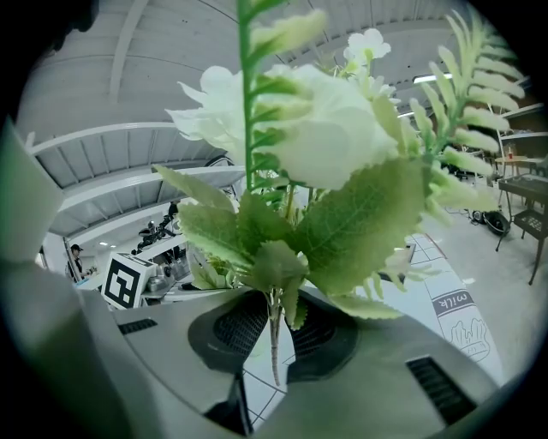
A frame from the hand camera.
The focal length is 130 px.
what depth is point (170,135) at
1) 30.9 inches
2) 60.5 inches
1
Say the depth of point (166,152).
1) 81.1 inches
2) 25.4 inches
3) 37.4 inches
4) 55.0 inches
3
How far into the scene is point (187,160), counting from the camera?
1) 184.6 inches
2) 51.0 inches
3) 97.0 inches
2
the depth at point (202,155)?
1) 82.2 inches
2) 22.8 inches
3) 53.6 inches
4) 34.9 inches
3
In the actual world, point (170,135) is how far from point (187,160)?
1) 21.2 inches
2) 33.1 inches
1
Is the camera more than 20 inches away from point (194,172)?
1) No
2) Yes
2
What's the 3D distance point (194,172) to point (171,299)?
1) 36.9 inches
2) 21.4 inches
3) 12.5 inches
1
